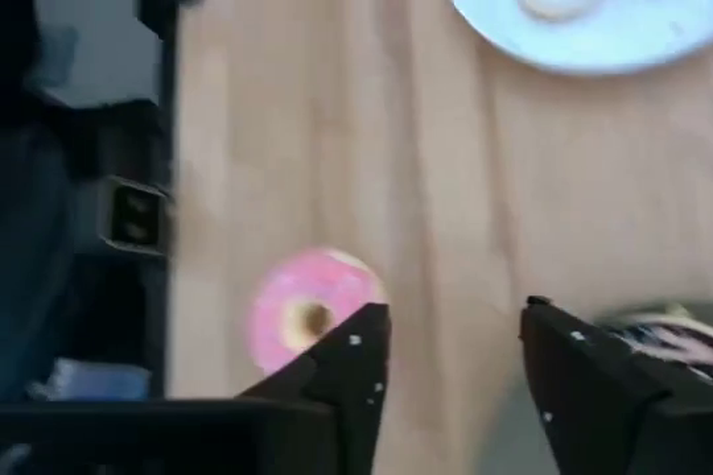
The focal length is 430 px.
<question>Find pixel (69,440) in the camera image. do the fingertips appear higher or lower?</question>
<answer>higher</answer>
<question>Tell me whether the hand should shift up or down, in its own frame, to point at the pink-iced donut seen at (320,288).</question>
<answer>down</answer>
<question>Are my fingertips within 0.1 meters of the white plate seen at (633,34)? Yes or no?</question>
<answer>no</answer>
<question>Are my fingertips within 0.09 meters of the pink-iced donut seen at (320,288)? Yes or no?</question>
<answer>no</answer>
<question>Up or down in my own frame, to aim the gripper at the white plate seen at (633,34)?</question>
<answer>up</answer>
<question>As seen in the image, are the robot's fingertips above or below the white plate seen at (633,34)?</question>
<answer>below</answer>
